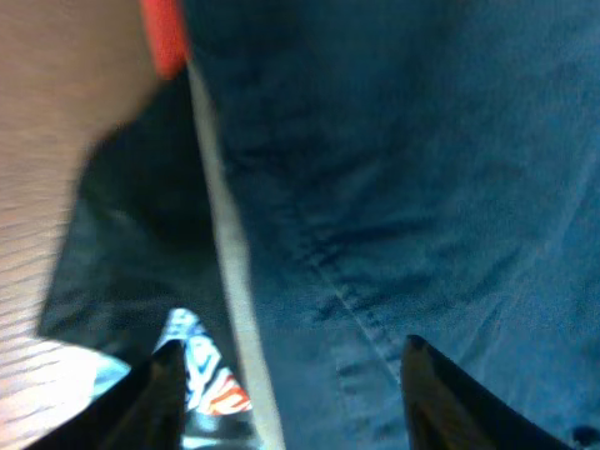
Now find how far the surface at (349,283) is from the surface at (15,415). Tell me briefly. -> ~14.4 centimetres
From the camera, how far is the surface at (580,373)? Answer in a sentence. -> That's 18.4 centimetres.
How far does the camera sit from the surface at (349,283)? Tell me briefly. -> Estimated at 14.5 centimetres.
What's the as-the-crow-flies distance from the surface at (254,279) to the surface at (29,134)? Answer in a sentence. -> I get 9.6 centimetres.
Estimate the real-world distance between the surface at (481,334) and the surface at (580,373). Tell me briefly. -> Straight line: 6.2 centimetres.
